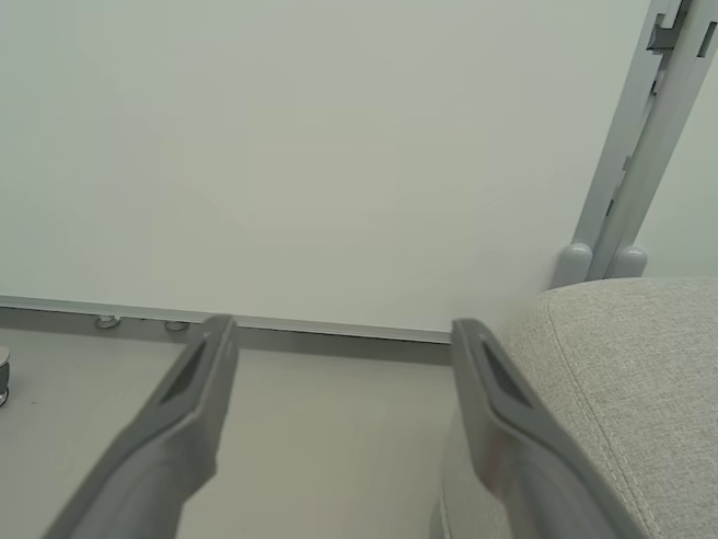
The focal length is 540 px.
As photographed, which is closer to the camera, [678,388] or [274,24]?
[678,388]

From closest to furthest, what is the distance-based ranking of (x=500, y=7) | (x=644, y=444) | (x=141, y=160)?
(x=644, y=444), (x=500, y=7), (x=141, y=160)

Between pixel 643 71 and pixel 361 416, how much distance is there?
53.0 cm

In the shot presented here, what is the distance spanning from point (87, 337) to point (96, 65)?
431 mm

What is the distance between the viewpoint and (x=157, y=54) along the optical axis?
58.2 cm

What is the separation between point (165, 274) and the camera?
2.405 ft

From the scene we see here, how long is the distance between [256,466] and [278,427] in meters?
0.066

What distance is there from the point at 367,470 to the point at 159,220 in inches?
16.40

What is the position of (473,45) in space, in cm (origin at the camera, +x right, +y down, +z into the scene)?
(12.0, -23.7, 58.2)

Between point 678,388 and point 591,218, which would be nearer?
point 678,388

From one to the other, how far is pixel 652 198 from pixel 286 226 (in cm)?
45.1

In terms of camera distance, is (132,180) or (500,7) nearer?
(500,7)

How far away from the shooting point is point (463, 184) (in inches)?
26.13

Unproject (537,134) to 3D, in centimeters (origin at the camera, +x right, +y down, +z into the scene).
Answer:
(20.4, -15.4, 63.1)

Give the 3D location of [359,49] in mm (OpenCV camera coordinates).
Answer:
(0, -235, 583)

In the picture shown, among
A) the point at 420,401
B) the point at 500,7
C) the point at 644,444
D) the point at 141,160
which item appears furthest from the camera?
the point at 420,401

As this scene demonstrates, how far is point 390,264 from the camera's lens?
72.2 cm

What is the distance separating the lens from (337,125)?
62.6 centimetres

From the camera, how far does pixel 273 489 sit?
2.037ft

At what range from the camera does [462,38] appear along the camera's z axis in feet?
1.898

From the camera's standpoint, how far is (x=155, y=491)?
0.233 feet

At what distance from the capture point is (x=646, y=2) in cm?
56.3

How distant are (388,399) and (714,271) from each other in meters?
0.462
